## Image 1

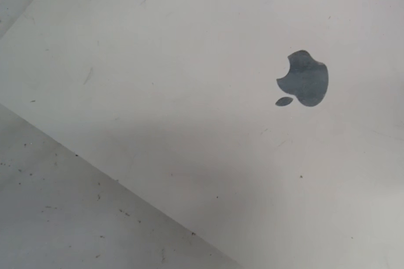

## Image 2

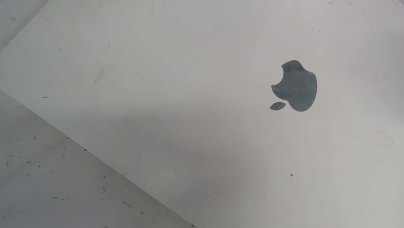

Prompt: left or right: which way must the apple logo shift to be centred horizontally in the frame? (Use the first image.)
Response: Left

